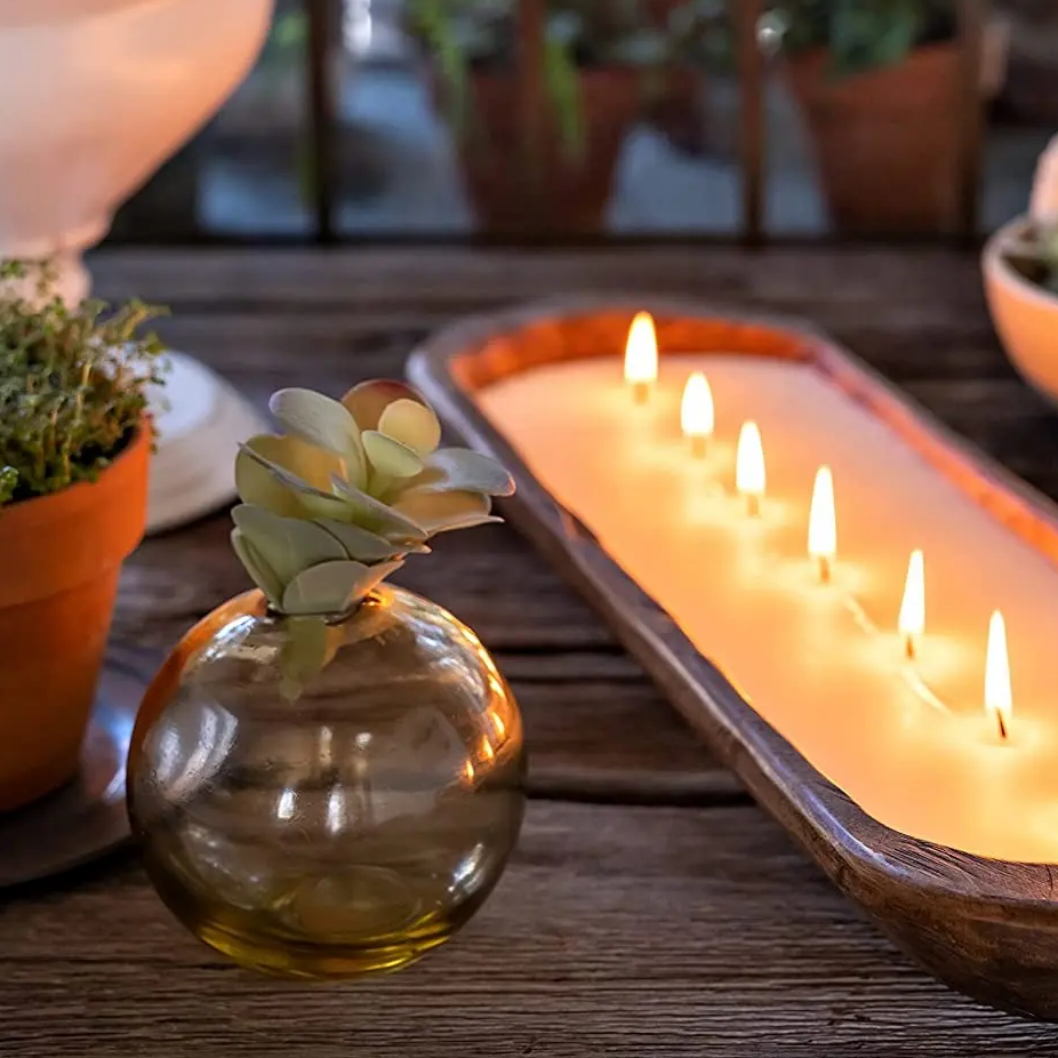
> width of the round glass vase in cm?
10.6 centimeters
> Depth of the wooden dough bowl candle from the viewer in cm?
102.8 centimeters
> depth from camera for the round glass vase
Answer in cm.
88.3 centimeters
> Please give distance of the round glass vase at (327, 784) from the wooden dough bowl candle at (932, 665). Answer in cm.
22.4 centimeters
